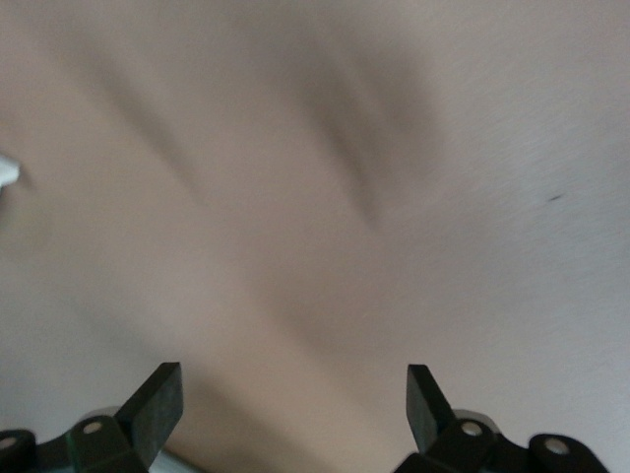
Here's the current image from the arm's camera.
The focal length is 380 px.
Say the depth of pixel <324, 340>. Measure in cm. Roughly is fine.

It's about 26cm away.

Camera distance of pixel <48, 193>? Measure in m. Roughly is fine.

0.25m from the camera.

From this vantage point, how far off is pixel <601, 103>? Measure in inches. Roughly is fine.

Roughly 6in from the viewpoint.

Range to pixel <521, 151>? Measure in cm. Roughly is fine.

About 17cm.

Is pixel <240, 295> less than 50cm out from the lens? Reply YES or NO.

YES

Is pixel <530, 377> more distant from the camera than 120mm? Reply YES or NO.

YES

